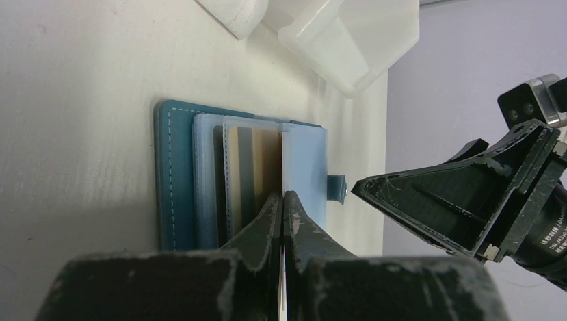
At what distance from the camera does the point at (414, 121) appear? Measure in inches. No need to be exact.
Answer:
25 inches or so.
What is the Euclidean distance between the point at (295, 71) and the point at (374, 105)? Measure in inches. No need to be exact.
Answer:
Looks like 12 inches.
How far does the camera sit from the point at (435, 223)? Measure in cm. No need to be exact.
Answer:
It's 20 centimeters away.
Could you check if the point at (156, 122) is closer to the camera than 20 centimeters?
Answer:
yes
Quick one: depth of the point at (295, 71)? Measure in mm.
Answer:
Roughly 211 millimeters.
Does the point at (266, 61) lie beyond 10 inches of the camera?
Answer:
no
